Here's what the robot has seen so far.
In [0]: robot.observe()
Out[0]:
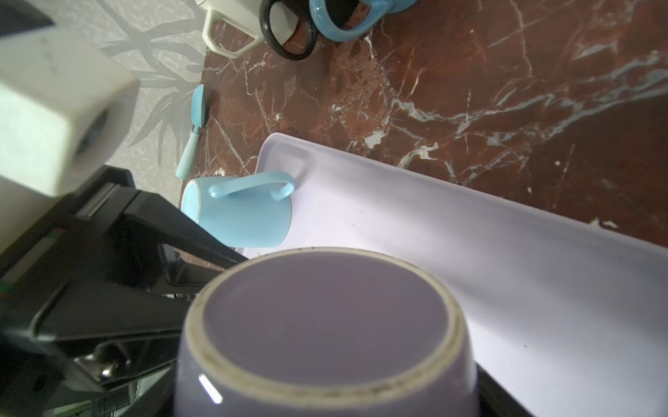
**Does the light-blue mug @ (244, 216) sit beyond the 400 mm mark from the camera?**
no

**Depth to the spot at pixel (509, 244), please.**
156 mm

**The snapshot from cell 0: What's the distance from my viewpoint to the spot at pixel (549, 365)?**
139 mm

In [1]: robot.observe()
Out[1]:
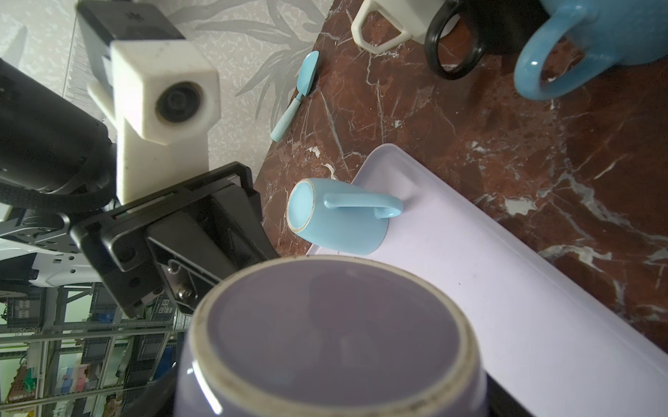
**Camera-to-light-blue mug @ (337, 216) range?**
261 mm

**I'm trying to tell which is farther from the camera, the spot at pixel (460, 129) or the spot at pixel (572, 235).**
the spot at pixel (460, 129)

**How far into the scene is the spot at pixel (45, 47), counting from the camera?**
437 mm

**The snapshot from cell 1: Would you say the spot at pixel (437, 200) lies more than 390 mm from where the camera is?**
no

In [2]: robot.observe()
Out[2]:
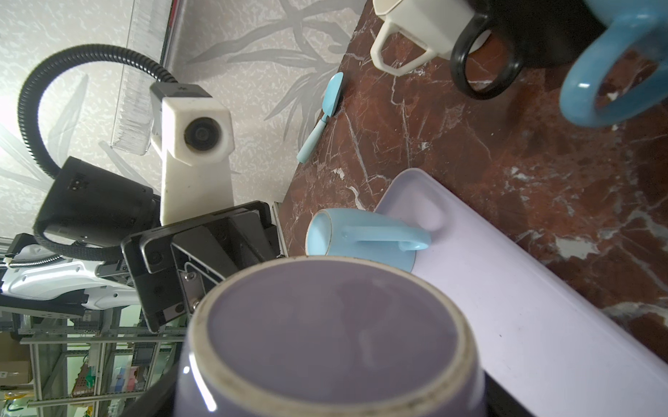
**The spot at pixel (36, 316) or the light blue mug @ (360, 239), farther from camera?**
the spot at pixel (36, 316)

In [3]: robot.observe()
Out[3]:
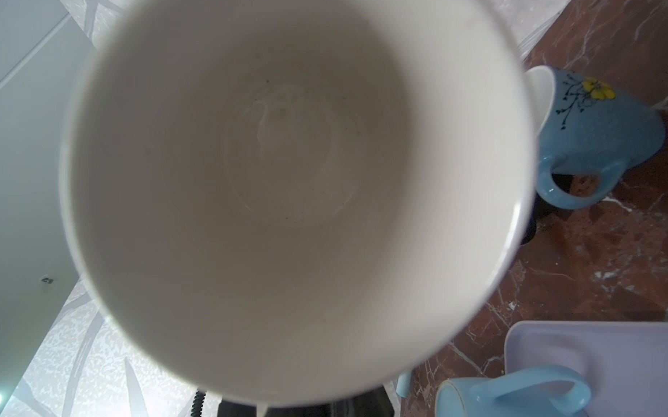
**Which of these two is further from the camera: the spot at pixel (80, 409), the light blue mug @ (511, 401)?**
the spot at pixel (80, 409)

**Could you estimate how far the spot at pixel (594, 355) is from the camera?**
224 mm

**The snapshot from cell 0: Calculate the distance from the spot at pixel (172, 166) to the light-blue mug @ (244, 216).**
522 mm

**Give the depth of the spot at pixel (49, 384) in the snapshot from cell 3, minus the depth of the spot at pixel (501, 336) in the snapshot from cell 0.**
418 mm

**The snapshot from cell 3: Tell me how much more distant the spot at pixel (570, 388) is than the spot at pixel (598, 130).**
31 mm

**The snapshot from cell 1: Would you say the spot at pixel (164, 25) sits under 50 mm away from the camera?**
no

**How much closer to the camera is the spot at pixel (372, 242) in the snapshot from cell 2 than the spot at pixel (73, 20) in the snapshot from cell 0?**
214 mm

